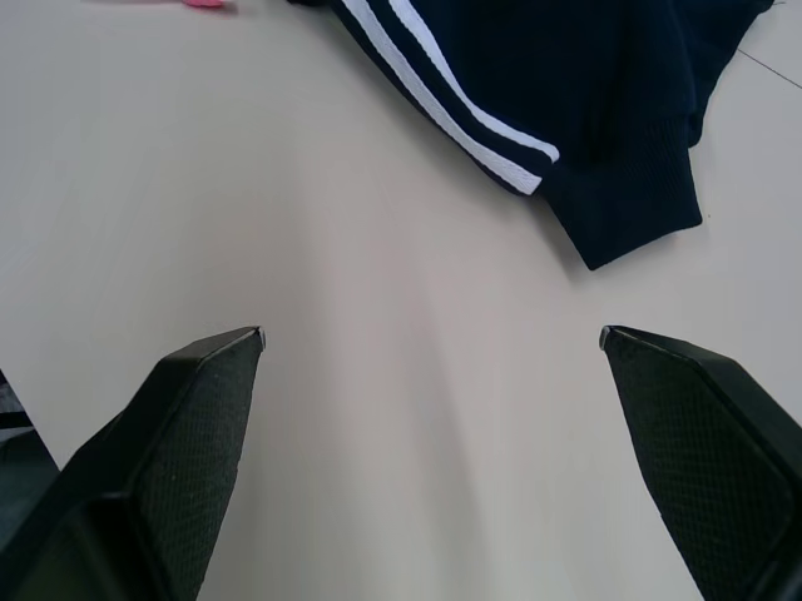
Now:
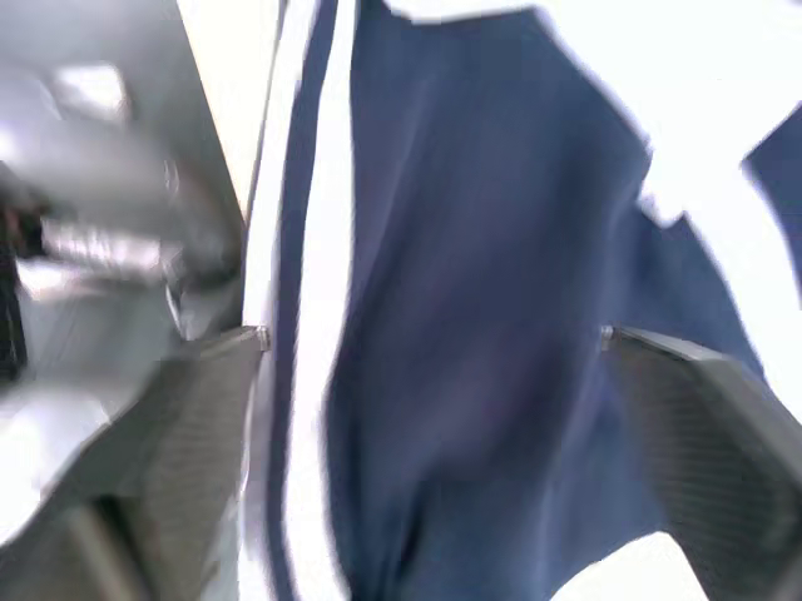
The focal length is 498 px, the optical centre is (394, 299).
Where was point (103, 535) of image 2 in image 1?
on the gripper
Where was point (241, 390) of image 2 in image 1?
on the gripper
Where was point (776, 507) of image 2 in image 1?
on the gripper
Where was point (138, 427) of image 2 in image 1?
on the gripper
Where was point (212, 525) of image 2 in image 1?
on the gripper
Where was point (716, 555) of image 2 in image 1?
on the gripper
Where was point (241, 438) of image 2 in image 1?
on the gripper
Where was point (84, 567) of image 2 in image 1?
on the gripper
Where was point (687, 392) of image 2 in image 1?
on the gripper
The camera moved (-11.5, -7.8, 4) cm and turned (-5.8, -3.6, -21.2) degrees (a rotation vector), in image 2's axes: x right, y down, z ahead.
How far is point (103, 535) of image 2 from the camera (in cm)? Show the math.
Same point in image 1: it moves with the camera, so can't triangulate
Depth by eye ~ 5.5 cm
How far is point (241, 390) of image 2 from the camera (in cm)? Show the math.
Same point in image 1: it moves with the camera, so can't triangulate
Depth by eye ~ 9.1 cm
